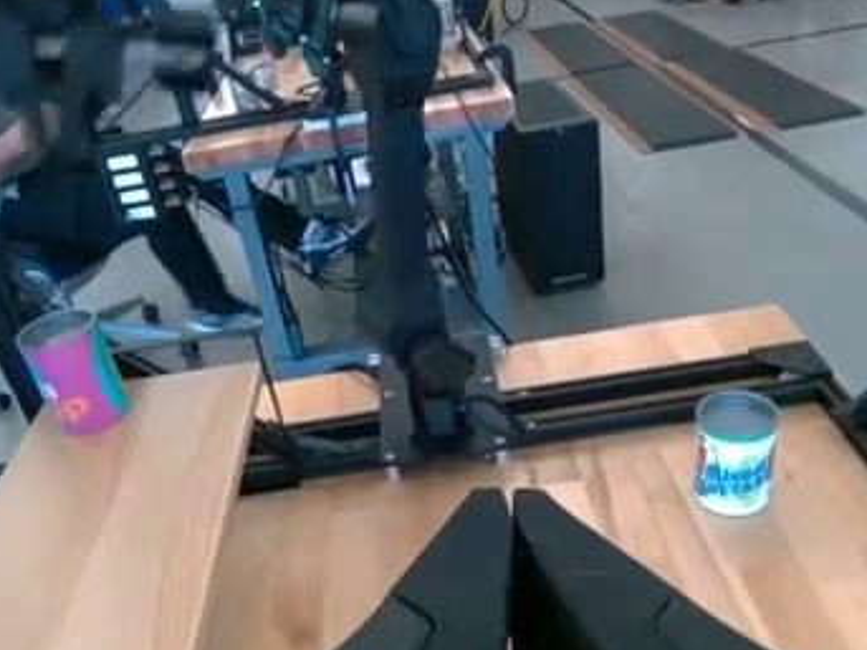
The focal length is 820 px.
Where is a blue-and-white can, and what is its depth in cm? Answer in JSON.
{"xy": [736, 446], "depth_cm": 65.0}
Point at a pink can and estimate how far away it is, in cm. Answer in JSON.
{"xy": [72, 365], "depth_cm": 64.1}
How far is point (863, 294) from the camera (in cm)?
255.0
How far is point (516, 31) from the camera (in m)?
5.745
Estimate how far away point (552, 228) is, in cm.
271.8
